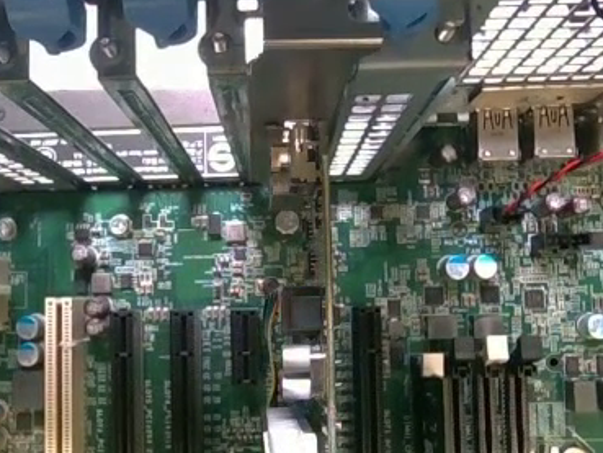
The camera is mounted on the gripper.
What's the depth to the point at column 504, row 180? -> 9.0 inches.
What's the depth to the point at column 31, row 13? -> 4.1 inches.
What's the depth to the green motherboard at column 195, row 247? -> 8.8 inches.
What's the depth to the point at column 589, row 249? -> 8.9 inches.
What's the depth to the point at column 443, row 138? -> 8.9 inches.
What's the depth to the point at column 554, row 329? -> 8.8 inches.
